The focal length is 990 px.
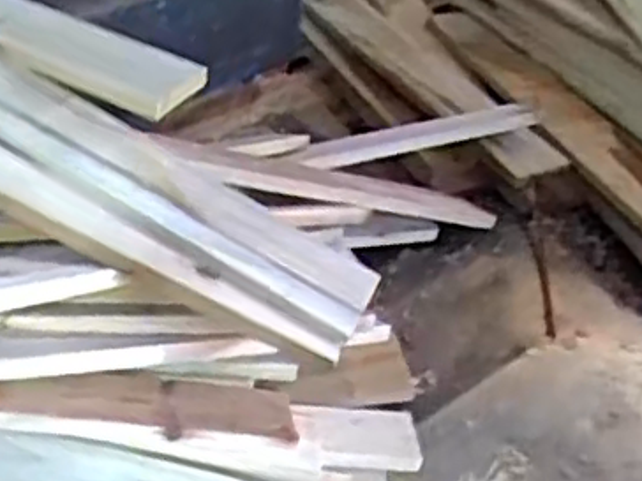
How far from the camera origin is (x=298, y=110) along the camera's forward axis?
45.75 inches

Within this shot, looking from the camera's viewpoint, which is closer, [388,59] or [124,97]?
[124,97]

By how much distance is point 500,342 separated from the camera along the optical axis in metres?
0.90

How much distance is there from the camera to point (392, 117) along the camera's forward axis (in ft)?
3.70

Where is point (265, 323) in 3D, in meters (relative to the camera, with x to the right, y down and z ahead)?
(-0.038, 0.057, 0.682)

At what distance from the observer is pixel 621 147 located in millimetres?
1064

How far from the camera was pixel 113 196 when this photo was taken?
27.27 inches

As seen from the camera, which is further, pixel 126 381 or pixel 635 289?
pixel 635 289

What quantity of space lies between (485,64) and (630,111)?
19.7cm

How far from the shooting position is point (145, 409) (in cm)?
67.2

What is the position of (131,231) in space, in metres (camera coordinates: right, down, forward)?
(-0.134, -0.006, 0.693)

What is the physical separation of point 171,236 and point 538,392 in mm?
361

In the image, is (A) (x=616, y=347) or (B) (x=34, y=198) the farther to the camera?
(A) (x=616, y=347)

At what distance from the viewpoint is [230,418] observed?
689mm

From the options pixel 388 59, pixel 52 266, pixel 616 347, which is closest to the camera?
pixel 52 266

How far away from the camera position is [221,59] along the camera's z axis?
0.90 m

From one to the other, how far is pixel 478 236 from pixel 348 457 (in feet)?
1.11

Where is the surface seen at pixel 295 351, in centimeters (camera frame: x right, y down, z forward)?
(-1.8, 7.7, 69.3)

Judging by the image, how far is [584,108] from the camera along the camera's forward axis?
3.646 ft

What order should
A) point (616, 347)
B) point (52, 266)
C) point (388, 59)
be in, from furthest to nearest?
point (388, 59)
point (616, 347)
point (52, 266)

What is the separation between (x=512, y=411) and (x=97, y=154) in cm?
40.5

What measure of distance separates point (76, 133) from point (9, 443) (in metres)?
0.22

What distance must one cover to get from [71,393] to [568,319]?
1.676ft
